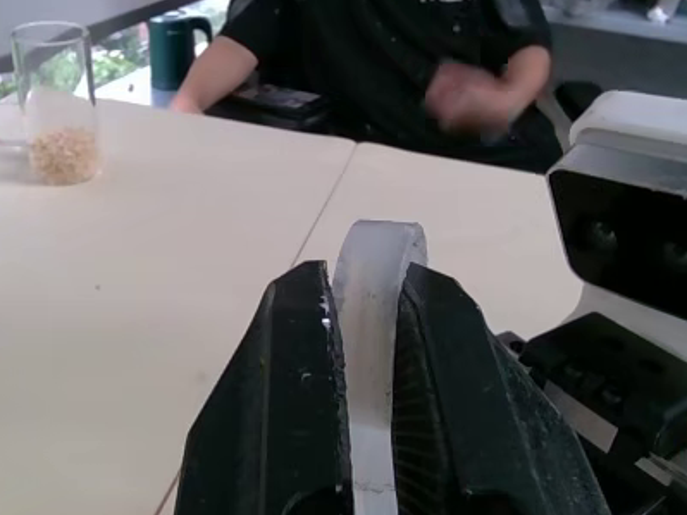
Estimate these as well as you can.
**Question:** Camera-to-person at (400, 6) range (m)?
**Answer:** Depth: 1.030 metres.

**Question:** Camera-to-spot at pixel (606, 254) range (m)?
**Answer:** Depth: 0.172 metres.

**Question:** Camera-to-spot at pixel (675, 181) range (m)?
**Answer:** Depth: 0.147 metres.

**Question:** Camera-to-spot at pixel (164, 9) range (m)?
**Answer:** Depth: 1.186 metres.

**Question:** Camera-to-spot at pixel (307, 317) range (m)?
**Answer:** Depth: 0.082 metres.

